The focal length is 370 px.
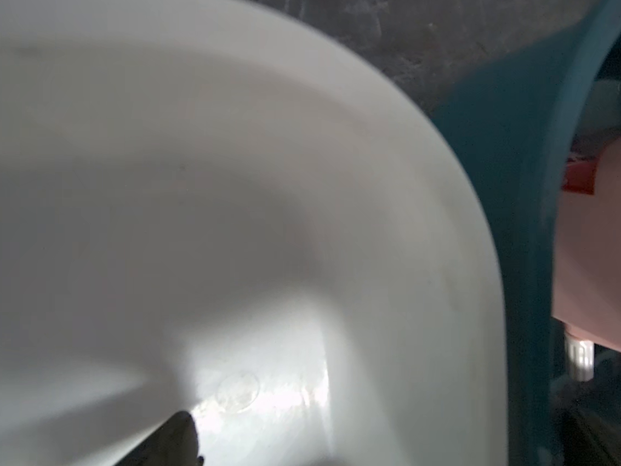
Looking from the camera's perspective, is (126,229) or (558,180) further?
(126,229)

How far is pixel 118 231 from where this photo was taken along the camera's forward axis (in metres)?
0.10

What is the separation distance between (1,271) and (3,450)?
4.1cm

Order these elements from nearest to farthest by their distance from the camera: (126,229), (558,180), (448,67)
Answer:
(558,180), (126,229), (448,67)

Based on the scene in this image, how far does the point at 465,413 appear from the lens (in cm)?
6.7

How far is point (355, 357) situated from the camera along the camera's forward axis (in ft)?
0.38

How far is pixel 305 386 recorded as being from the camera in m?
0.12

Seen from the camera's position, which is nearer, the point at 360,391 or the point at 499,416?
the point at 499,416

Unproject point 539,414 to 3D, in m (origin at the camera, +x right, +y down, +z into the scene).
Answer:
(0.045, 0.034, 0.066)

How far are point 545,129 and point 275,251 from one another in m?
0.08

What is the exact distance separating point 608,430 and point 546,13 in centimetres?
13.6

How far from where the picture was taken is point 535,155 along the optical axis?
0.06 metres

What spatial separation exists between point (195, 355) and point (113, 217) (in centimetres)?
4.0

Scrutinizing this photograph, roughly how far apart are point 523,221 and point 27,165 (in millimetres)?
102

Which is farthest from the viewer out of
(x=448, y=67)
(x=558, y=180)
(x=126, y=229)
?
(x=448, y=67)

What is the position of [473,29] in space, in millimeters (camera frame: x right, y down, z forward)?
(58, -67, 120)

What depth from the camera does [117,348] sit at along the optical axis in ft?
0.34

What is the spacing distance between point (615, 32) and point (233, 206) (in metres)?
0.09

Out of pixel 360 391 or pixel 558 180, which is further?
pixel 360 391

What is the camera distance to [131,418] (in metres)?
0.11

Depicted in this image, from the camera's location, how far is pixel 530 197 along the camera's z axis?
2.31 inches

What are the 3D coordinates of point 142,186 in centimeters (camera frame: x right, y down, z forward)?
(-4.0, -1.1, 9.9)

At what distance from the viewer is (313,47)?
0.144ft
